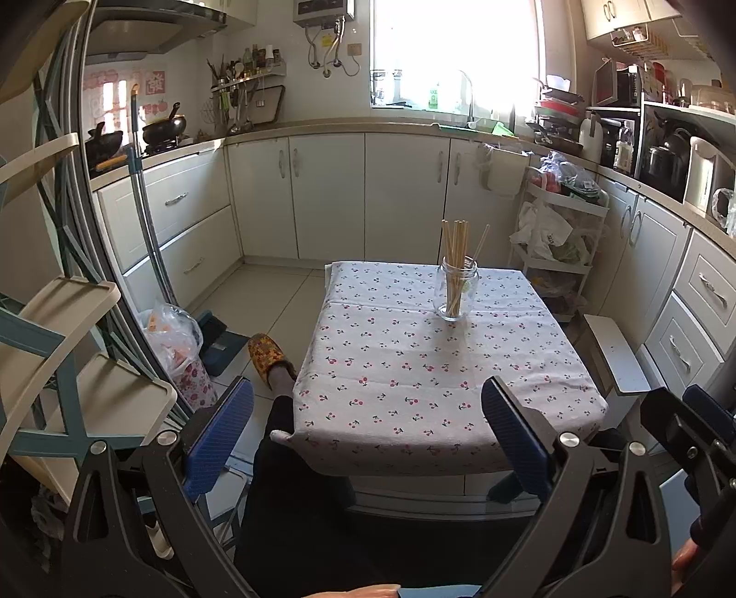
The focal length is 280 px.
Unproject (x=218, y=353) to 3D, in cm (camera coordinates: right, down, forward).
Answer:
(-56.3, 20.9, 96.4)

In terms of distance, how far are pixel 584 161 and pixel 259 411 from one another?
65.78 inches

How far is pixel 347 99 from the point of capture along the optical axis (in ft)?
4.703

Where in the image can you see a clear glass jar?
(457, 292)

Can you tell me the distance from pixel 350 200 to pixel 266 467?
1.181m

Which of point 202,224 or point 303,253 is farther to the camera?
point 303,253

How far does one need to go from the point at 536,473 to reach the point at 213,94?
2198 millimetres

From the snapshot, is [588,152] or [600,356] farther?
[588,152]

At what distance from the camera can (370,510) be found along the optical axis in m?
0.579

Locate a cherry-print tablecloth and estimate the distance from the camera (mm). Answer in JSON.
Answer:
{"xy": [414, 368], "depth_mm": 450}

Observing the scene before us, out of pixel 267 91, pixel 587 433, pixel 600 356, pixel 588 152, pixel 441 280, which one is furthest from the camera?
pixel 267 91

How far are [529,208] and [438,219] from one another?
0.433 meters

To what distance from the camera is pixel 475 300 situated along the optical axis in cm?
61.3

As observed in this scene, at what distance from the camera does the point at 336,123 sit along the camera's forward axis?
1.085m

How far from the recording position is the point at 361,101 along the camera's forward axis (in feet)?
4.698

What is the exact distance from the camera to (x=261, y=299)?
134.1 cm

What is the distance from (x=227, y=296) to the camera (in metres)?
1.358

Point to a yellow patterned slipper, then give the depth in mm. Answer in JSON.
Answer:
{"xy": [269, 357], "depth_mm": 893}

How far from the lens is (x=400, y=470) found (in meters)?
0.349

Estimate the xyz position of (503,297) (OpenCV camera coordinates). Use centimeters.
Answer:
(32.9, -0.3, 62.1)
